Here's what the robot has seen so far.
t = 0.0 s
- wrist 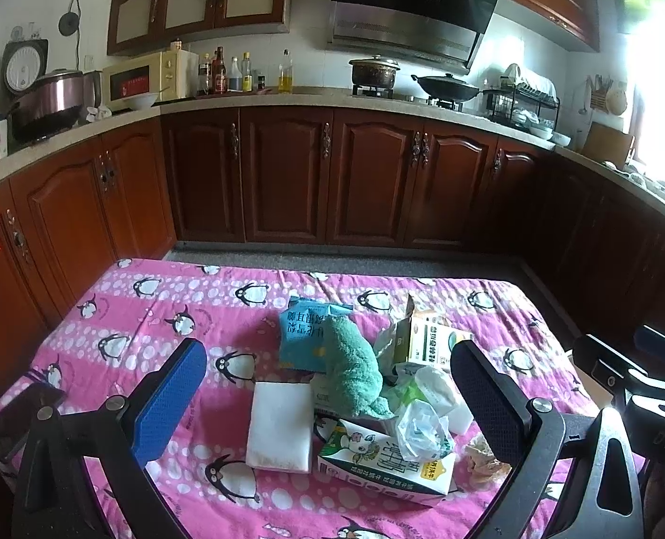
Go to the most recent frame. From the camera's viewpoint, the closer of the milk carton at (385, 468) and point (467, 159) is the milk carton at (385, 468).
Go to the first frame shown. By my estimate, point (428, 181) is 1.3 m from the camera.
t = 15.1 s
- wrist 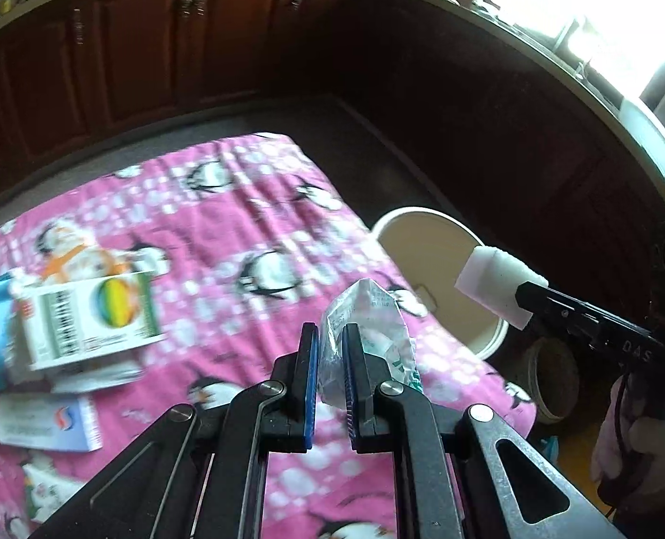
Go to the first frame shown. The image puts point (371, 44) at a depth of 1.3 m.
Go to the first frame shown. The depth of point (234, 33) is 1.2 m.
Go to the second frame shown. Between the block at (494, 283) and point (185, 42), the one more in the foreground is the block at (494, 283).
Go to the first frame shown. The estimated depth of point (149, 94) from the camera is 1.0 m.
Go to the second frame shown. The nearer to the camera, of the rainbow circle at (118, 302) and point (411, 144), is the rainbow circle at (118, 302).
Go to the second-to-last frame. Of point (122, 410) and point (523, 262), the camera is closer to point (122, 410).
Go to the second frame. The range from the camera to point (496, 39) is 0.6 m.
